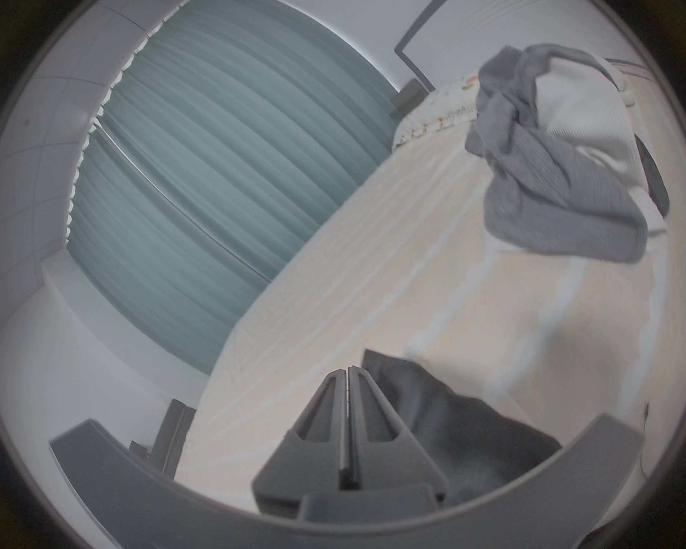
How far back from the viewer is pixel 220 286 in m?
1.36

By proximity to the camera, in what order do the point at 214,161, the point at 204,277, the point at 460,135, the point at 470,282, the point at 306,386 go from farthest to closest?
the point at 204,277 > the point at 214,161 > the point at 460,135 > the point at 306,386 > the point at 470,282

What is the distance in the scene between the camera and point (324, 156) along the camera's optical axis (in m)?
1.12

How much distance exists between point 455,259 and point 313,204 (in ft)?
3.94

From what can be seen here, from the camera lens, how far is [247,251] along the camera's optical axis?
129.0 centimetres

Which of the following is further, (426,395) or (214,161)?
(214,161)

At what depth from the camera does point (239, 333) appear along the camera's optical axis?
0.89 m

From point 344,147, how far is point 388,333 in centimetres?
131.2

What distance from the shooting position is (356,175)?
120.9 centimetres

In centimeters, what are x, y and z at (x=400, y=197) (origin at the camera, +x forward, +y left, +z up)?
(40.6, -13.8, 18.0)

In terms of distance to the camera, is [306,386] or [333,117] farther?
[333,117]

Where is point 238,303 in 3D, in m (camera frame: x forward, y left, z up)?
(1.441, 0.877, -0.244)

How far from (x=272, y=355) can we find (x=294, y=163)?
1186mm

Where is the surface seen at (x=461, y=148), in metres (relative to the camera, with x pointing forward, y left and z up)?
(0.318, -0.264, 0.280)

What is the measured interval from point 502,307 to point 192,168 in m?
1.65

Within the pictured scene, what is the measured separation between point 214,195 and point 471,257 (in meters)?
1.49

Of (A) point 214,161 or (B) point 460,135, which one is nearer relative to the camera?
(B) point 460,135

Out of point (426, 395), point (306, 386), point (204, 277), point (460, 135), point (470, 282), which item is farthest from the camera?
point (204, 277)

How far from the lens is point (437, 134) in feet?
1.66

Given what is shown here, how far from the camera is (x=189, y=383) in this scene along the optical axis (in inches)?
59.84

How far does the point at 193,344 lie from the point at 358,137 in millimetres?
2398

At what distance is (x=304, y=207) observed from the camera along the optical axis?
4.059ft

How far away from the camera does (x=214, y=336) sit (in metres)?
1.55
